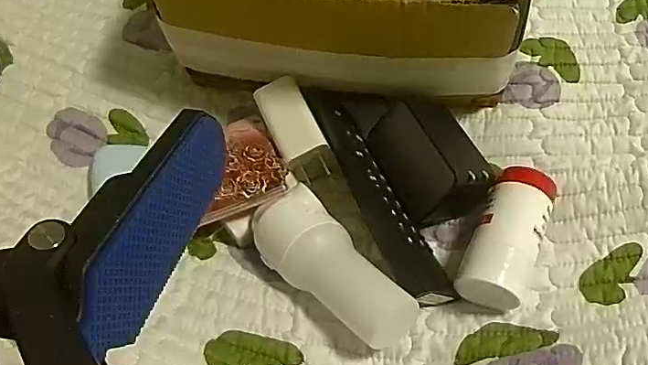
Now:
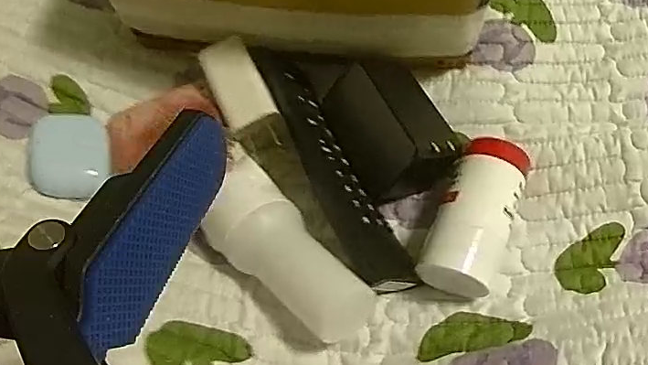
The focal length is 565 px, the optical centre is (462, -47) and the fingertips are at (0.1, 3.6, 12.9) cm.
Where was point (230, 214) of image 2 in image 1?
[285, 236]
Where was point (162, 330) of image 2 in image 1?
[219, 339]
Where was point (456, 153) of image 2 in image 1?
[490, 181]
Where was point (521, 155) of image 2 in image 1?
[548, 183]
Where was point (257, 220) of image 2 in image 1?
[310, 240]
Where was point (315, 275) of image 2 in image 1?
[363, 290]
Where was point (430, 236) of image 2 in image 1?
[467, 254]
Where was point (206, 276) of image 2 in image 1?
[260, 292]
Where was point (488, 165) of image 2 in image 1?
[519, 191]
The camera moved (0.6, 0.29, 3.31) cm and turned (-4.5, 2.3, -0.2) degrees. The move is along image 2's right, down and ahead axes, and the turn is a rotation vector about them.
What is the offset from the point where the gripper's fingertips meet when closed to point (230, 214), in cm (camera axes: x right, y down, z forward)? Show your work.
Match in image 1: (285, 236)
Lens distortion: too large to triangulate
Depth by eye ≈ 21.3 cm
Right of the camera ≈ -10.2 cm
Down from the camera ≈ 11.5 cm
From the fingertips = (right, down, depth) - fingertips = (-10.2, 11.5, 21.3) - (0.1, 3.6, 12.9) = (-10.3, 7.9, 8.4) cm
Is that point where the fingertips would close? no
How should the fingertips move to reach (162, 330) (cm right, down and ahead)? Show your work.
Match in image 1: (219, 339)
Lens distortion: too large to triangulate
Depth by eye ≈ 17.4 cm
Right of the camera ≈ -12.7 cm
Down from the camera ≈ 16.0 cm
From the fingertips = (right, down, depth) - fingertips = (-12.7, 16.0, 17.4) - (0.1, 3.6, 12.9) = (-12.8, 12.4, 4.5) cm
Is that point where the fingertips would close? no
